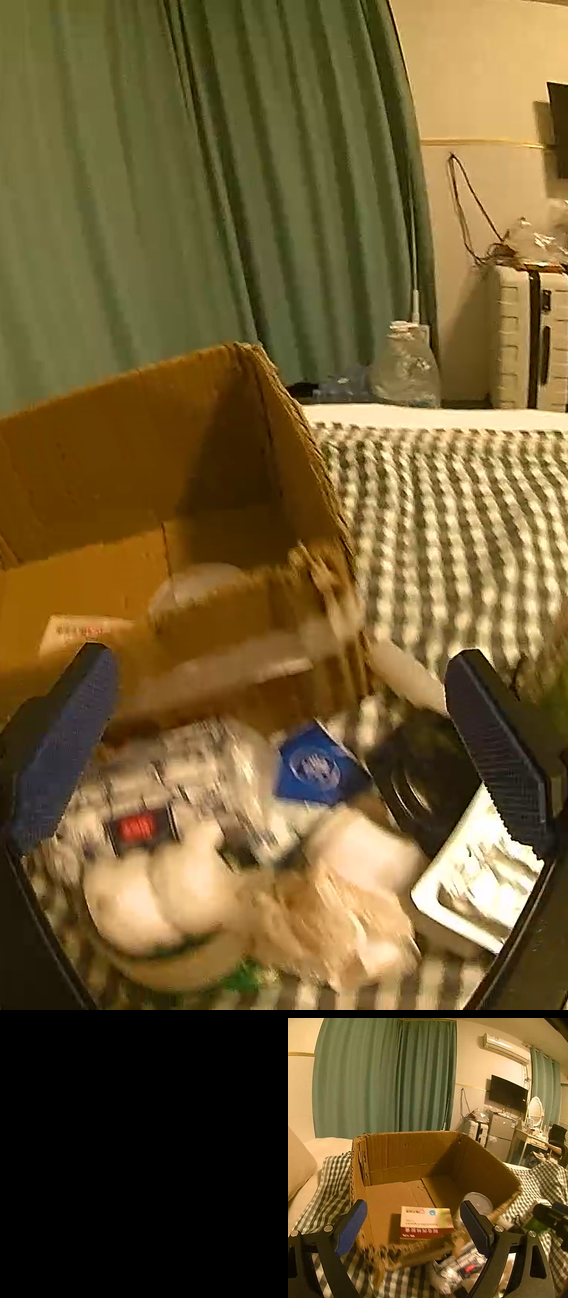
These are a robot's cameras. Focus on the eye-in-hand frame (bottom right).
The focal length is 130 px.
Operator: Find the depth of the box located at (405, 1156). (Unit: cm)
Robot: 31.2 cm
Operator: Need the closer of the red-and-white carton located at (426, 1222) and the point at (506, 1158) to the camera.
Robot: the red-and-white carton located at (426, 1222)
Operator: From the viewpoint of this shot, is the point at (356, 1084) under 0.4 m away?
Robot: no
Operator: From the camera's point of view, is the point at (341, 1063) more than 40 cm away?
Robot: yes
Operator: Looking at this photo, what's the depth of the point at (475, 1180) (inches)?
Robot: 12.5 in
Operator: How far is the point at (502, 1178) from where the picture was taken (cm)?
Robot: 23.8 cm
